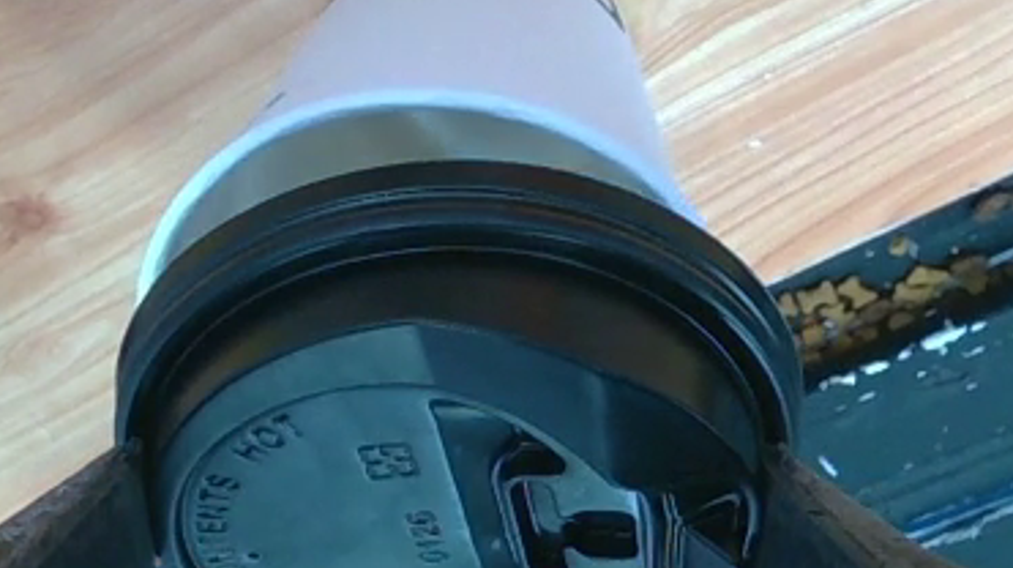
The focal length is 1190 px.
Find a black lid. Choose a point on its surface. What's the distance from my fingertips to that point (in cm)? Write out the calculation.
Where the fingertips would meet: pixel (455, 475), depth ~ 14.9 cm
Black lid: pixel (457, 386), depth ~ 12.6 cm
Ahead = object depth - fingertip depth = 12.6 - 14.9 = -2.3 cm
Right of the fingertips ~ 0.0 cm
Down from the fingertips ~ -1.2 cm
Straight-line distance = sqrt(ahead**2 + right**2 + down**2) = sqrt((-2.3)**2 + 0.0**2 + (-1.2)**2) = 2.6 cm
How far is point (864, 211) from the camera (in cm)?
27.9
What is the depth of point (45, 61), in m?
0.268
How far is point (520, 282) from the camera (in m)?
0.126
